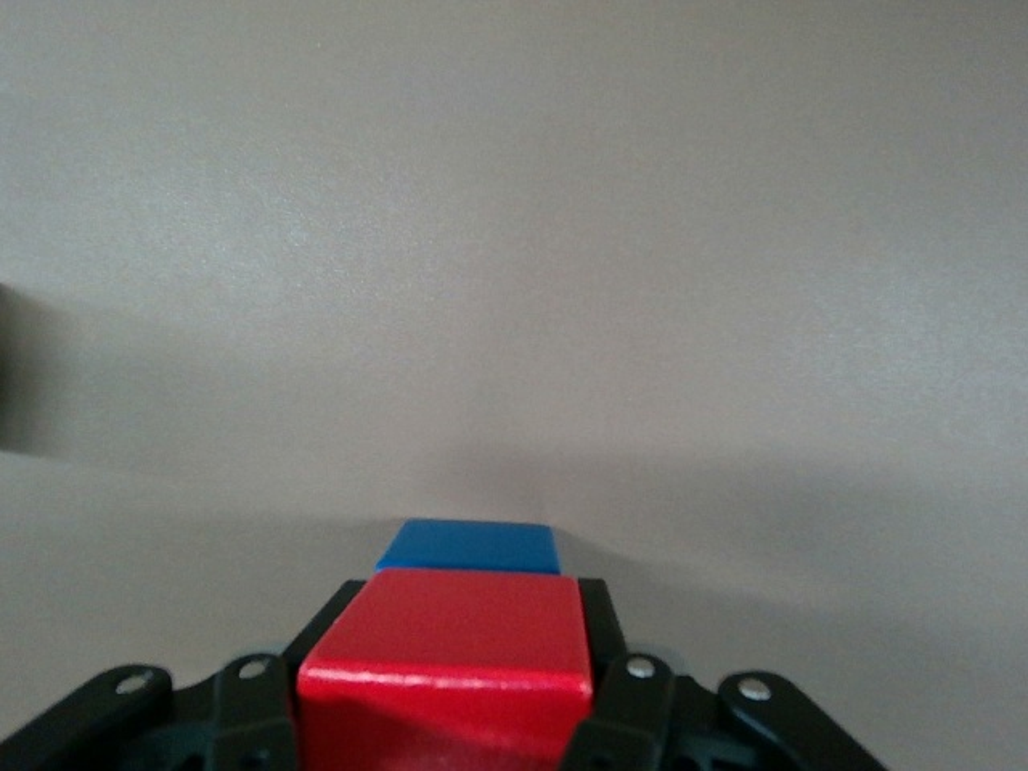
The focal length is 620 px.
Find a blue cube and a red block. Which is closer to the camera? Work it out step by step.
Blue cube: at (471, 548), depth ≈ 17.8 cm
Red block: at (442, 664), depth ≈ 11.0 cm
Depths: 11.0 < 17.8
Answer: red block
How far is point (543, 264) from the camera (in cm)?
20.7
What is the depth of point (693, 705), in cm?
11.1
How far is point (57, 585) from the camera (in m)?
0.21
